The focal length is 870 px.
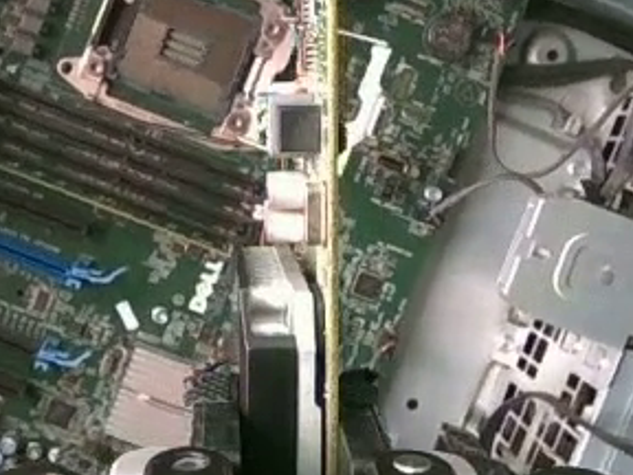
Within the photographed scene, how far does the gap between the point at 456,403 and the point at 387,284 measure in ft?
0.24

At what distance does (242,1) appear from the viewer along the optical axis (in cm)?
39.3

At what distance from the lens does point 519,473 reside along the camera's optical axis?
39.7cm

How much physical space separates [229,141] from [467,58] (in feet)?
0.39

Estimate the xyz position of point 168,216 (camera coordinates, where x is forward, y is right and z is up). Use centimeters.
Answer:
(40.0, -6.9, 1.0)

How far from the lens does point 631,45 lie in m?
0.43

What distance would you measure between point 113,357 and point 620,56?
0.29m

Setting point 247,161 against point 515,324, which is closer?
point 247,161

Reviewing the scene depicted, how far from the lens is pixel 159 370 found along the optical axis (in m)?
0.40

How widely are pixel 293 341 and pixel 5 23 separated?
30.8cm

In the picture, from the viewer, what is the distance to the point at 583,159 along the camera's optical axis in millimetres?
433

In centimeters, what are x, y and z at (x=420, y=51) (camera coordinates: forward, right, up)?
(40.8, 4.9, 8.8)

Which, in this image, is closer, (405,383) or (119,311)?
(119,311)

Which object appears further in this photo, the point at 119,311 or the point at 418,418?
the point at 418,418

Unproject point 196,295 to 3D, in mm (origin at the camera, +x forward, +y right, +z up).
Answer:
(410, -57, -27)

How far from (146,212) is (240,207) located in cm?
4.4

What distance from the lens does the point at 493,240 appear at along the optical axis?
1.433ft

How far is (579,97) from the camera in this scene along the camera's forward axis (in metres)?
0.44

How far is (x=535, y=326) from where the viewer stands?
43.6 cm

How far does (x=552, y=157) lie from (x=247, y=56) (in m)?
0.16

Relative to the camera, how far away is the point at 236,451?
125 millimetres
